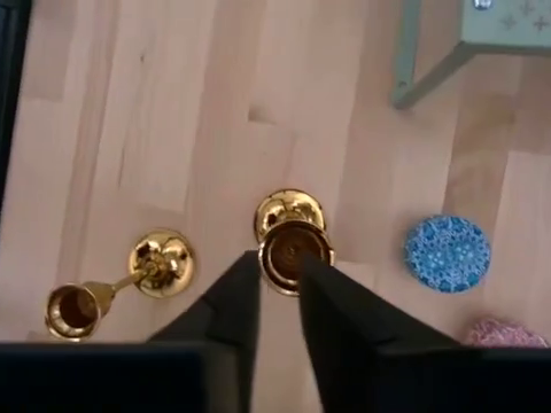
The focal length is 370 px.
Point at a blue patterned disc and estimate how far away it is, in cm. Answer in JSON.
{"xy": [447, 244], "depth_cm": 29.7}
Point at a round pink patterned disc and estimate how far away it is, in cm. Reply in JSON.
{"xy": [495, 333], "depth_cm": 31.1}
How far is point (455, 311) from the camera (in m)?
0.338
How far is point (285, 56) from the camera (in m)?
0.348
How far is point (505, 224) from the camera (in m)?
0.332
